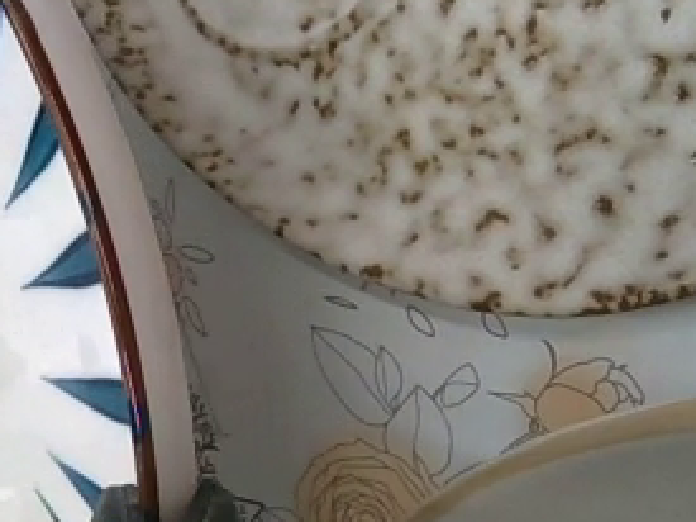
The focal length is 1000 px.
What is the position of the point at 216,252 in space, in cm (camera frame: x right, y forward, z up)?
(-3.0, 22.7, 0.2)

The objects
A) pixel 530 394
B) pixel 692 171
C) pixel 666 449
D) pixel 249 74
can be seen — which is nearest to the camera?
pixel 666 449

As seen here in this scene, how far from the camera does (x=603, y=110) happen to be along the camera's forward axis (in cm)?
16.8

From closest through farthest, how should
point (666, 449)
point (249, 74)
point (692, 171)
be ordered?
point (666, 449), point (692, 171), point (249, 74)

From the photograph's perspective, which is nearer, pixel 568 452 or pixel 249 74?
pixel 568 452

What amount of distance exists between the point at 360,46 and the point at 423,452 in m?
0.079

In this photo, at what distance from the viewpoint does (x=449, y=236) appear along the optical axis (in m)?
0.184

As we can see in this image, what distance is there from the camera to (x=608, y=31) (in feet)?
0.547

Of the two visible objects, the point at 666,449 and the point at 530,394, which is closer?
the point at 666,449

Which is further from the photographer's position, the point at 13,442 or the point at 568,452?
the point at 13,442

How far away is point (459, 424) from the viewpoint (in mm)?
194

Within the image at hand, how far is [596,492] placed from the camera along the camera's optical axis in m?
0.144

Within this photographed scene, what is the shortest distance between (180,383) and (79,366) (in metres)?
0.043

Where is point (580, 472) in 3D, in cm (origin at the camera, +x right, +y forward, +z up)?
(3.2, 14.1, -2.9)

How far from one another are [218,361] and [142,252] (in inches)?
4.19

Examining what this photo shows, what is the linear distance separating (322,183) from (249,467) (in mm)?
71

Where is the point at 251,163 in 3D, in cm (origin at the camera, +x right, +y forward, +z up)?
(-2.0, 20.5, 1.9)

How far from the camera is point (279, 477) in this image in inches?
8.75

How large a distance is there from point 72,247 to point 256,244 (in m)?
0.065

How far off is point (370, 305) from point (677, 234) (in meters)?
0.063

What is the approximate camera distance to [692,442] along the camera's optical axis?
132 millimetres

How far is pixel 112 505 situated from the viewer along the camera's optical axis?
127mm

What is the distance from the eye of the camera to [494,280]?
0.175 m
